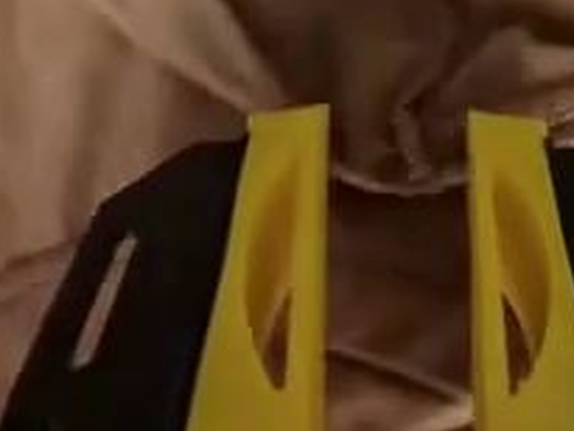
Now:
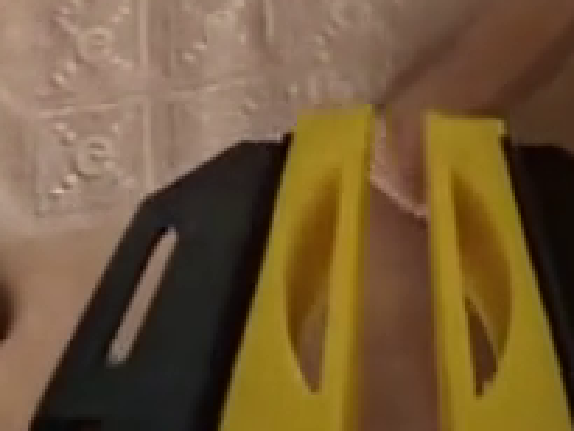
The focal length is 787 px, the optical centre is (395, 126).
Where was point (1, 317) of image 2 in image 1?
out of view
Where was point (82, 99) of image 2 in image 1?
out of view
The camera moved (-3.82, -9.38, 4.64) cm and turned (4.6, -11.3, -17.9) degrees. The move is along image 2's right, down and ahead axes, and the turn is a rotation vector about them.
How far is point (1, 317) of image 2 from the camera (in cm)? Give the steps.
Match in image 1: out of view, so can't triangulate
Estimated depth ≈ 22.4 cm
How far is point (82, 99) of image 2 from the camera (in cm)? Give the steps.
Match in image 1: out of view, so can't triangulate
Estimated depth ≈ 26.1 cm
